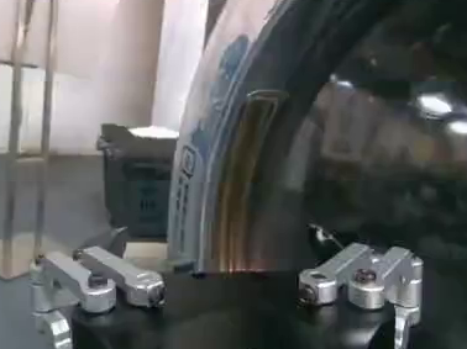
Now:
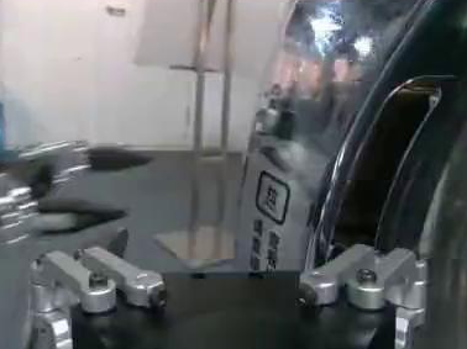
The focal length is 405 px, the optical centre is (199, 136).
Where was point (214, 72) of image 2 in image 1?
[34, 68]
